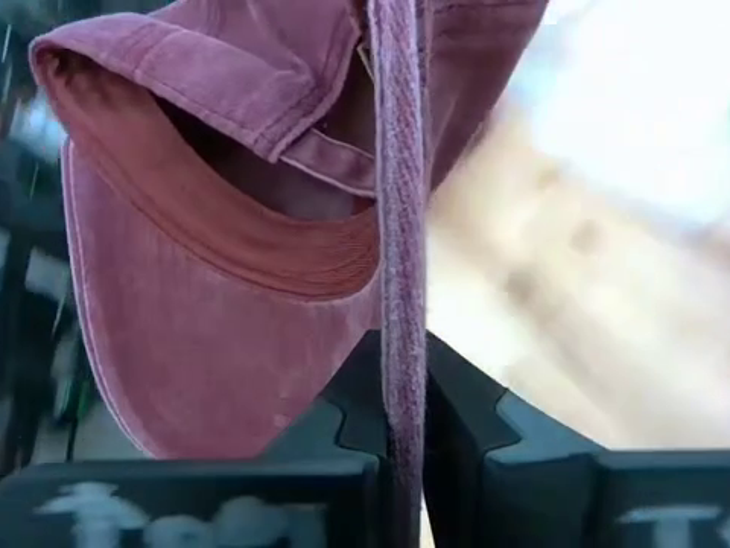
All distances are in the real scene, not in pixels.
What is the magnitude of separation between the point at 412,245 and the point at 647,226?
0.36m

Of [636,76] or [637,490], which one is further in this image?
[636,76]

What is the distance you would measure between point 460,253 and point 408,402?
410mm

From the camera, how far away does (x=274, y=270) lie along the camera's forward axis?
0.15 m

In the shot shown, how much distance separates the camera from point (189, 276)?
0.15 meters

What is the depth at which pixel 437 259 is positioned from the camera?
486mm

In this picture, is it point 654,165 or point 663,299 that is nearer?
point 663,299

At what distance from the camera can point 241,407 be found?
0.515 ft

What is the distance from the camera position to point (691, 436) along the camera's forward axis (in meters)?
0.29

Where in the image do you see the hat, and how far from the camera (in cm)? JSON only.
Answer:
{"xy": [242, 229], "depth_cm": 14.8}

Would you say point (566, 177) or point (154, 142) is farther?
point (566, 177)

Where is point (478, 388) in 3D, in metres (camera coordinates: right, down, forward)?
(0.018, 0.018, 0.077)

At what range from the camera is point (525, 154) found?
485 mm

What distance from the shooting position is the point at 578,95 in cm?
48.1

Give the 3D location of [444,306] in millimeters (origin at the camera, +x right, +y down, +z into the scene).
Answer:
(72, 30, 449)

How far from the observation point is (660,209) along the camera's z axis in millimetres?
370

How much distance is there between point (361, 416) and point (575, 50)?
56.1 cm

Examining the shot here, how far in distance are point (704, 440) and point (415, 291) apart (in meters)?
0.30
